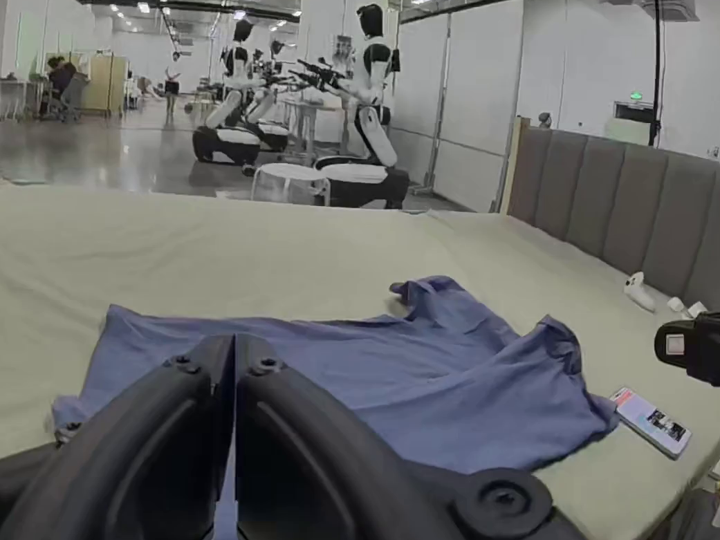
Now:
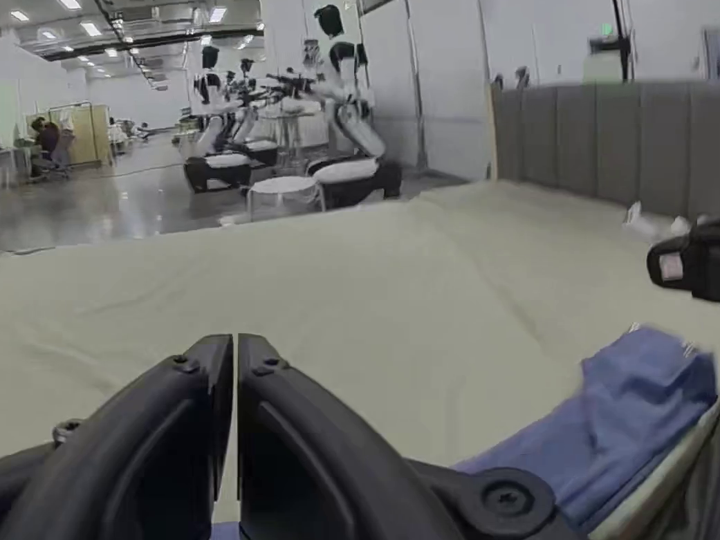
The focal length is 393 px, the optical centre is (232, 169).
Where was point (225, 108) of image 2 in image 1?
[246, 85]
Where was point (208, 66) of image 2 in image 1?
[239, 40]
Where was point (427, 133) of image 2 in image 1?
[440, 154]
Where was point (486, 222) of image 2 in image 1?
[491, 253]
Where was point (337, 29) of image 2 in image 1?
[376, 30]
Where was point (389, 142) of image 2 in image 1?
[401, 154]
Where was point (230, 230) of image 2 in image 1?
[231, 205]
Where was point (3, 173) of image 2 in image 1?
[11, 104]
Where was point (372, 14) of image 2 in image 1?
[412, 24]
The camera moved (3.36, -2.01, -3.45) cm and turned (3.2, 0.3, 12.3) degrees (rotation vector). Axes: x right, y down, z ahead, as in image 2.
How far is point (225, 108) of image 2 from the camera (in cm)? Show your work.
Same point in image 1: (246, 85)
Lens distortion: small
Without the rotation = (246, 85) rotated by (-3.2, -0.3, -12.3) degrees = (228, 107)
Disparity in x = 228 - 225 = 3 px, too small to triangulate
Estimated depth ~ 407.3 cm
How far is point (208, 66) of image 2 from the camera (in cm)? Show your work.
Same point in image 1: (239, 40)
Lens distortion: small
Without the rotation = (239, 40) rotated by (-3.2, -0.3, -12.3) degrees = (212, 65)
Disparity in x = 212 - 208 = 4 px, too small to triangulate
Estimated depth ~ 421.0 cm
